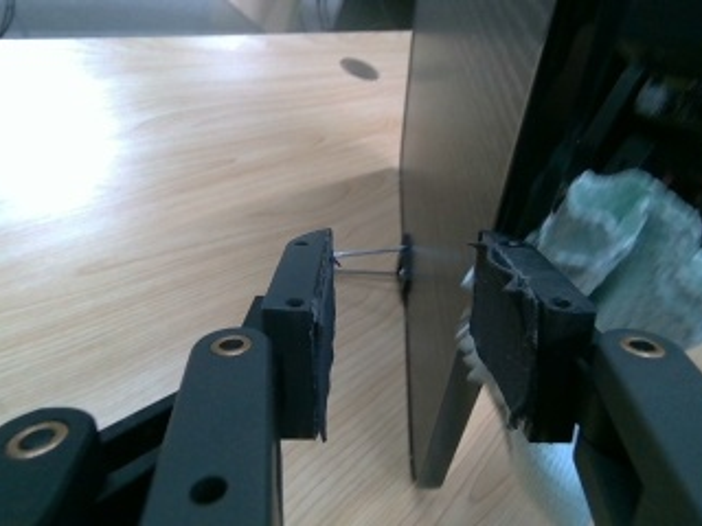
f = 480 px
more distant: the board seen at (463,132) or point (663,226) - the board seen at (463,132)
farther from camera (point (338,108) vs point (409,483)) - point (338,108)
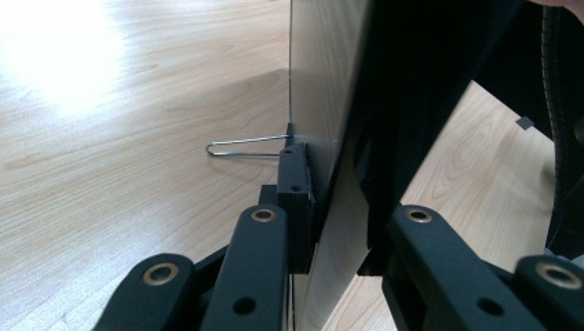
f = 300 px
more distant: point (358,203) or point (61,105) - point (61,105)
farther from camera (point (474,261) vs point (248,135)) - point (248,135)
